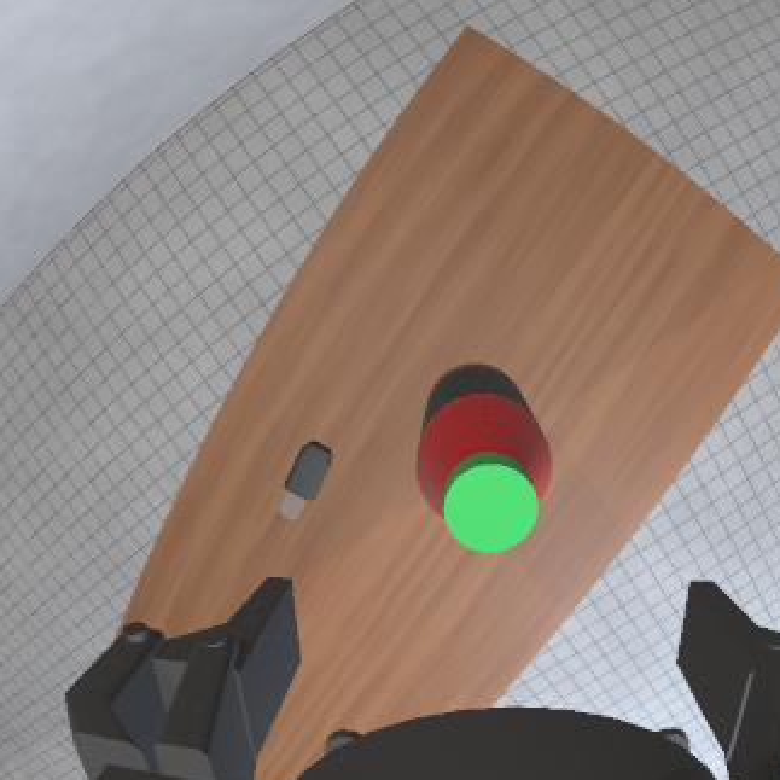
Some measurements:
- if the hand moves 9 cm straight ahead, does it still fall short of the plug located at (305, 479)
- yes
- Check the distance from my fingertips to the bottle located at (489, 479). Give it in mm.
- About 76 mm.
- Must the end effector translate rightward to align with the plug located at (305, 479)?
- no
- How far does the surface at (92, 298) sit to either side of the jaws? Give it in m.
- From here, 0.223 m left.
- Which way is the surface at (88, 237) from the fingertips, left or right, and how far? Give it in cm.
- My estimate is 22.5 cm left.
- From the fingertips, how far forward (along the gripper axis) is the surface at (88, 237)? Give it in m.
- That'd be 0.207 m.
